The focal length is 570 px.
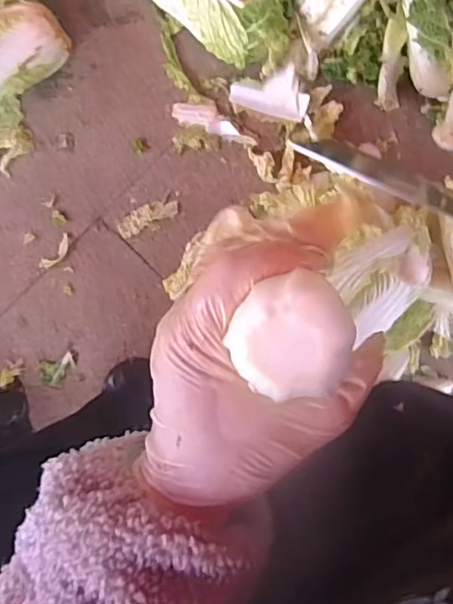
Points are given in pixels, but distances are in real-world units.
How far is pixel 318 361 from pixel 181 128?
22.83 inches

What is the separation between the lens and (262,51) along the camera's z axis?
2.106ft

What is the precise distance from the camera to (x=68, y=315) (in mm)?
761

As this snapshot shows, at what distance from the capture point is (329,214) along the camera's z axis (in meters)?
0.244

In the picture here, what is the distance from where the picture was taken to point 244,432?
0.229 m

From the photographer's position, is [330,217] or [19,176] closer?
[330,217]

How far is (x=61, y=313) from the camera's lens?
761mm

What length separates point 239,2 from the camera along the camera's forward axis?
0.609 metres

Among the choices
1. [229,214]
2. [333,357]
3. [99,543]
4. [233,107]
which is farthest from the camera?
[233,107]

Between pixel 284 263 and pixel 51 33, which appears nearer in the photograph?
pixel 284 263

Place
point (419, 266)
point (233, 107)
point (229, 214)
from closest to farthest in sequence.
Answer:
point (229, 214), point (419, 266), point (233, 107)

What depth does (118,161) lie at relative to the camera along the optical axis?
0.730 metres

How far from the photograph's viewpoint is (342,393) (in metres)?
0.225

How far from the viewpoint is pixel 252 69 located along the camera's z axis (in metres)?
0.705

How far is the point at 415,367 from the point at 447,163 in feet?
0.852

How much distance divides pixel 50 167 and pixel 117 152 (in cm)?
8.4

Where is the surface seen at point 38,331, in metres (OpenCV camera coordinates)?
(-0.232, 0.030, 0.763)

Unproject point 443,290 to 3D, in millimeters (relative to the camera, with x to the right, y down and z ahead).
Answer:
(268, -16, 690)

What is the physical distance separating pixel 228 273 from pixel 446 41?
509 mm

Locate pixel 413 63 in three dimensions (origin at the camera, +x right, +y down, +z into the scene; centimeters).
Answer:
(22.2, -28.3, 62.4)

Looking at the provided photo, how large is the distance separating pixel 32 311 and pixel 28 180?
164 millimetres

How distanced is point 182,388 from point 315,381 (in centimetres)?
5.4

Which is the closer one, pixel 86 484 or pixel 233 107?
pixel 86 484
